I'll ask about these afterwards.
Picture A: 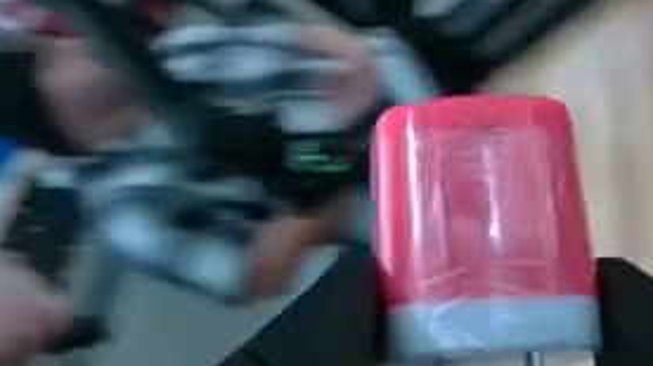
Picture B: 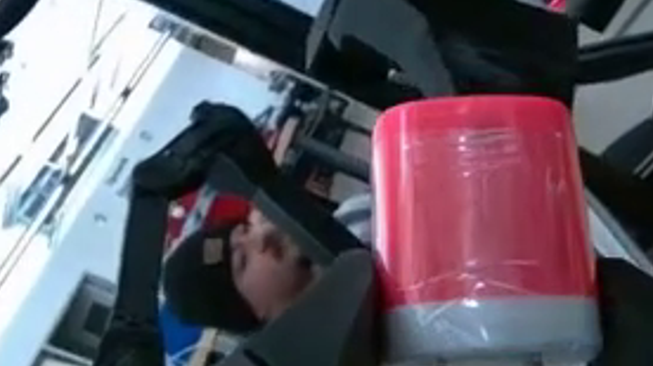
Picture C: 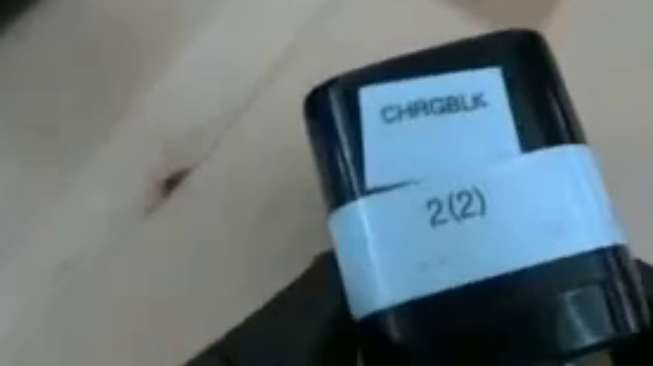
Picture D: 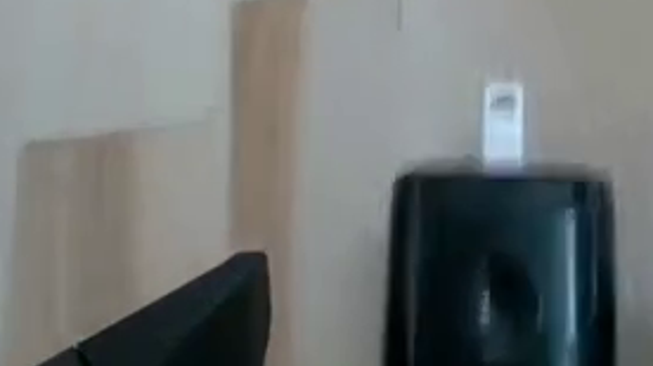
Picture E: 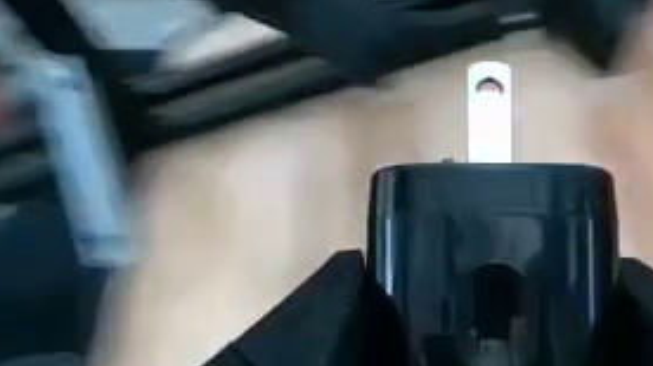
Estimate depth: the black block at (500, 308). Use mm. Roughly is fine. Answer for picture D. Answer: 100 mm
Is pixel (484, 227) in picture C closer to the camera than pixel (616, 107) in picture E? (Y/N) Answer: Y
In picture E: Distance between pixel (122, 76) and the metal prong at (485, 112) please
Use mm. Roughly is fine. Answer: 504 mm
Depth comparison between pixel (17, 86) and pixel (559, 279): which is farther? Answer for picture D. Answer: pixel (17, 86)
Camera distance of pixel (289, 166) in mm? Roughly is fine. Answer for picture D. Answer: 147 mm
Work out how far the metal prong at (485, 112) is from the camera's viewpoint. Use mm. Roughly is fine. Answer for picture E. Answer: 122 mm
